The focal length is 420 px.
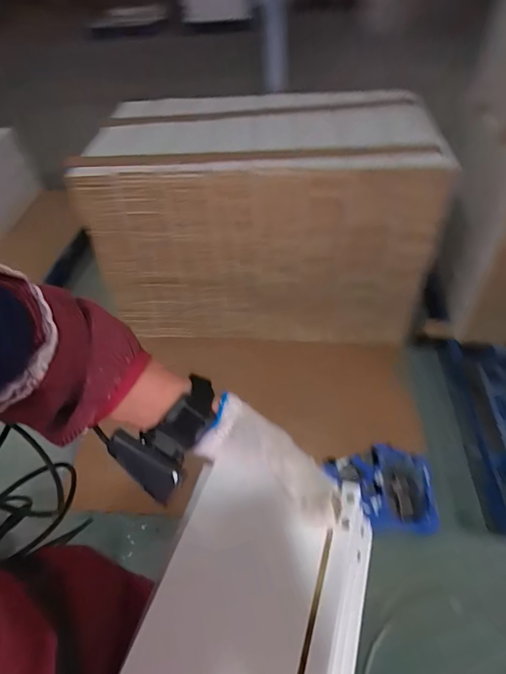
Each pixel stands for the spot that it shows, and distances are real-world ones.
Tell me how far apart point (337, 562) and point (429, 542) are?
1052mm

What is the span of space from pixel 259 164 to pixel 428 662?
121.2cm

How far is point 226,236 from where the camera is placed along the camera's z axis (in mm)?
1176

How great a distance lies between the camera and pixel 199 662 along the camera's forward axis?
254 millimetres

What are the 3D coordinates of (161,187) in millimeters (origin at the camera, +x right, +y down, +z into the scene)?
(-231, -379, 1056)

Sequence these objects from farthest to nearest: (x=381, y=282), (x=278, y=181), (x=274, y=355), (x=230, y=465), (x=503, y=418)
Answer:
(x=274, y=355)
(x=381, y=282)
(x=503, y=418)
(x=278, y=181)
(x=230, y=465)

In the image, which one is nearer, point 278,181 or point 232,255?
point 278,181

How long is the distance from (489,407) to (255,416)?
1.093 metres

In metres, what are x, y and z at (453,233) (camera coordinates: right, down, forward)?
(0.671, -0.347, 1.398)

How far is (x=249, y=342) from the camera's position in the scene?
1.466 meters

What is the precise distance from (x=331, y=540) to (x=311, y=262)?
1.051 m

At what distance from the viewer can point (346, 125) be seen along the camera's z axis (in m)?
1.213

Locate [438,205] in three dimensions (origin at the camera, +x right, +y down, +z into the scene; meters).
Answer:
(0.477, -0.338, 1.074)

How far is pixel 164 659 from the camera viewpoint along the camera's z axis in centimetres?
25.8

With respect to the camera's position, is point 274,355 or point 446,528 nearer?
point 446,528

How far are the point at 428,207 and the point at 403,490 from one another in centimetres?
76.9

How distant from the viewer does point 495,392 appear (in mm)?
1183

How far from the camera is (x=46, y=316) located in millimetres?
282

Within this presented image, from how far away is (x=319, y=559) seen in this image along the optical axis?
0.276 metres

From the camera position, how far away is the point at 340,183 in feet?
3.378

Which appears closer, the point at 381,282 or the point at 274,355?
the point at 381,282

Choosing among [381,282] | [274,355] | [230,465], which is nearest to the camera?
[230,465]

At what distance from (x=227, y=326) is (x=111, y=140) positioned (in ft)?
2.161
